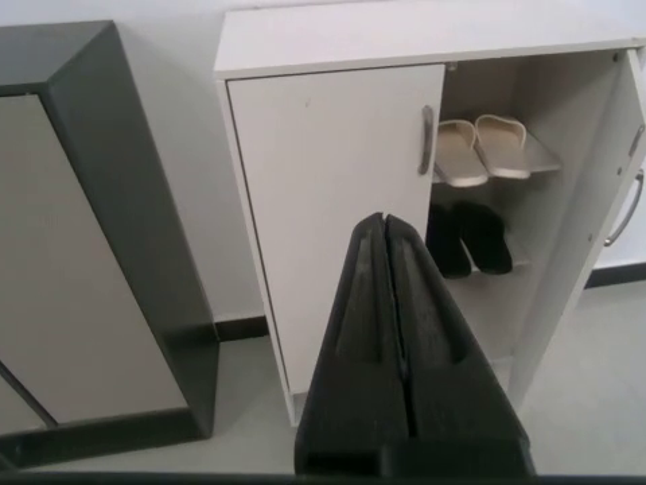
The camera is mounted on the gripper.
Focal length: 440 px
Operator: I want to know how far the spot at pixel <450, 38> is from the camera.
(A) 1115 mm
(B) 2335 mm
(C) 532 mm
Robot: C
Operator: 390 mm — is the spot at pixel <37, 255> closer than that to the camera?
(A) No
(B) Yes
Robot: A
Operator: Need the camera-distance difference: the spot at pixel <629, 235> minus the spot at pixel <486, 208>.
(A) 117 mm
(B) 25 mm
(C) 254 mm
(D) 54 mm
Robot: C
Operator: distance from camera to the spot at pixel <512, 293>?
(A) 100 mm
(B) 922 mm
(C) 210 mm
(D) 440 mm
Robot: B
